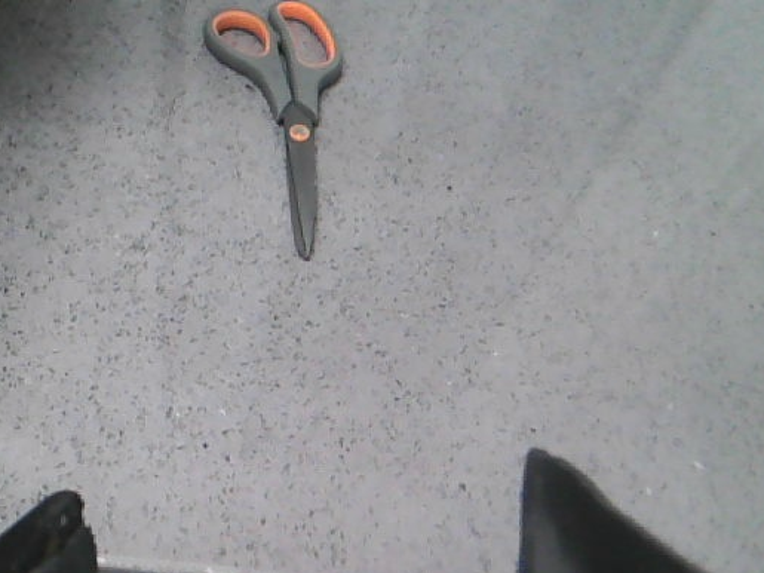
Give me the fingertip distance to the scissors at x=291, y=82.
Approximately 34.1 cm.
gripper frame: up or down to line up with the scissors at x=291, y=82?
Up.
